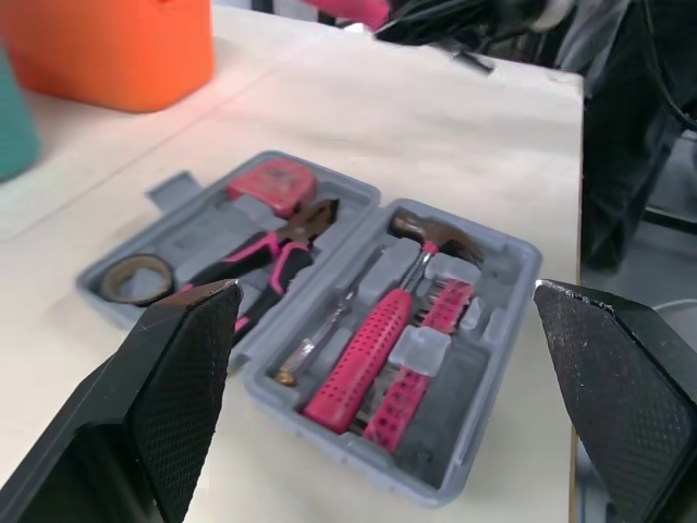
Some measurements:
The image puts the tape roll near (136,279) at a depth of 26.4 centimetres.
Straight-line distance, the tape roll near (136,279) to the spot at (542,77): 64.7 centimetres.
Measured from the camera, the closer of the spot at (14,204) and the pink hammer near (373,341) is the pink hammer near (373,341).
